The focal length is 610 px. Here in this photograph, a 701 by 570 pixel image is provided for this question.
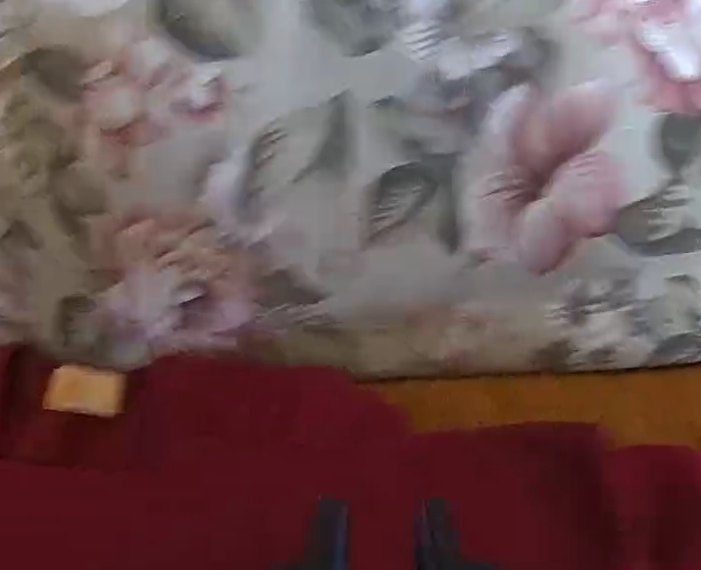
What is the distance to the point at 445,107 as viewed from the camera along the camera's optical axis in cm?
20.3

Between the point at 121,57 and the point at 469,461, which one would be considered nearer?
the point at 469,461

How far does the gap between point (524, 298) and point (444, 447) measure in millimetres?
76

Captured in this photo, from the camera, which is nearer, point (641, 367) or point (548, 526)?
point (548, 526)

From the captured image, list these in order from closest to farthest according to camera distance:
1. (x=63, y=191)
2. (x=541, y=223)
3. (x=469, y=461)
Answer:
(x=469, y=461)
(x=541, y=223)
(x=63, y=191)

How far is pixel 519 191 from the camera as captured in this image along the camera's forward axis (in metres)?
0.208

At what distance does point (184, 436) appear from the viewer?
0.779 ft

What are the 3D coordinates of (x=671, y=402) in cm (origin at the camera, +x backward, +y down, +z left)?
(-21.5, 4.4, -12.9)

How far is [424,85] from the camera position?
20.2 cm

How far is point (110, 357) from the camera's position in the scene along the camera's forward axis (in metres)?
0.280

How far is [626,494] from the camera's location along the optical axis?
0.506ft

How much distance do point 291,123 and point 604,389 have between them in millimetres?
160

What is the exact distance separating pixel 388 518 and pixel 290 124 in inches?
5.47

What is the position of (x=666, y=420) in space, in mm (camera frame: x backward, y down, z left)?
(-210, 50, -124)

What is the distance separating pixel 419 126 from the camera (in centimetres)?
20.7

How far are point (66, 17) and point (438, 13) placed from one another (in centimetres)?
15.0

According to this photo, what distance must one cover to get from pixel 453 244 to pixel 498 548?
0.372ft

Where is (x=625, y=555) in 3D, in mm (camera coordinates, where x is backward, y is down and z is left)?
(-135, 69, -73)

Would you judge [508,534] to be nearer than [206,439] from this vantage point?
Yes

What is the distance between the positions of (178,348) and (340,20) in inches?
6.32

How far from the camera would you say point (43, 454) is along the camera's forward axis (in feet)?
0.790

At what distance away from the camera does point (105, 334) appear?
0.272 metres

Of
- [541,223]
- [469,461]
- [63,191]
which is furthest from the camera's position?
[63,191]
